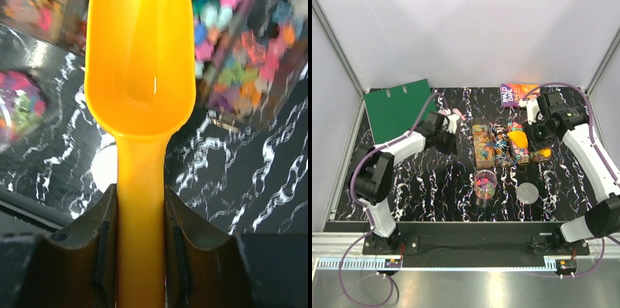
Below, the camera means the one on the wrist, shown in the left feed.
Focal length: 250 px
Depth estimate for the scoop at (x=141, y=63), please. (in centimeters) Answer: Somewhere near 14.7 centimeters.
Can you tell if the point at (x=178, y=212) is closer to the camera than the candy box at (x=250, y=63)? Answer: yes
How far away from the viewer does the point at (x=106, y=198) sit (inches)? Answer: About 4.6 inches.
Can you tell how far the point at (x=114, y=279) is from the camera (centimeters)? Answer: Around 10.4 centimeters.
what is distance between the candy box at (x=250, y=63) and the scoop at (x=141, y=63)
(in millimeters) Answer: approx 199 millimeters
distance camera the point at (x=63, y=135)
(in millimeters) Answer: About 342 millimeters.
